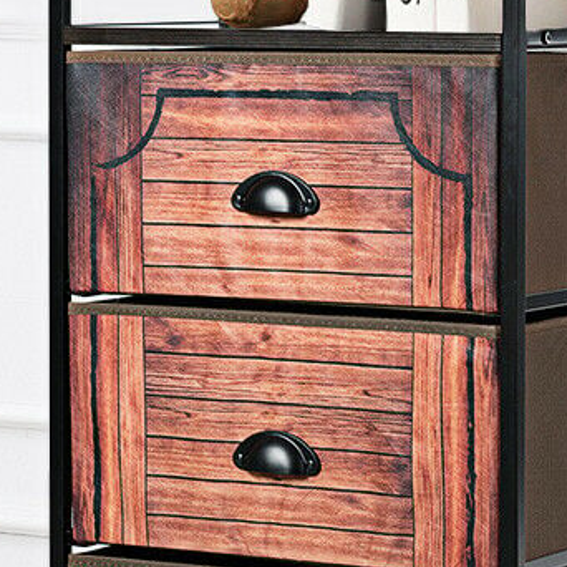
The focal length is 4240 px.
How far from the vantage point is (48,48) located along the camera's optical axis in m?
5.30

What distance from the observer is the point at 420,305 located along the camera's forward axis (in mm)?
4740

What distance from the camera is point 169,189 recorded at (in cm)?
498

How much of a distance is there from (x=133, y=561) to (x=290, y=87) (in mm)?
648

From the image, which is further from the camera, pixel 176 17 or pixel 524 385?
pixel 176 17

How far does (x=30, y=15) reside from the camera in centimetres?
588

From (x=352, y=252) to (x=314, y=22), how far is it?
0.47 meters

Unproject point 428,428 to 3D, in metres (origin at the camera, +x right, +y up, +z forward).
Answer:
(0.16, -0.16, 4.75)

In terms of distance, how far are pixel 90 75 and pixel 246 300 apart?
1.11 feet

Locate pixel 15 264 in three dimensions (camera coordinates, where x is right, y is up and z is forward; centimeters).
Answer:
(-38, 3, 599)

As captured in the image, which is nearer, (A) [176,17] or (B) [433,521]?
(B) [433,521]

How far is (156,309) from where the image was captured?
5.01 m

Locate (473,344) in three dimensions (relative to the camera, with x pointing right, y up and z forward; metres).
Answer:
(0.21, -0.07, 4.68)

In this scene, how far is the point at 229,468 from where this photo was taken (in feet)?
16.3

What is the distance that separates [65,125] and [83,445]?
39 centimetres

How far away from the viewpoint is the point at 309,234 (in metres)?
4.84

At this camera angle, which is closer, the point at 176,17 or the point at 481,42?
the point at 481,42

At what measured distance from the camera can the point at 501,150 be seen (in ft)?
15.2

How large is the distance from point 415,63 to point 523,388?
379 millimetres

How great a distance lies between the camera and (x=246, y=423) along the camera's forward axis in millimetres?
4936

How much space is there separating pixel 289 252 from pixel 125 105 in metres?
0.30
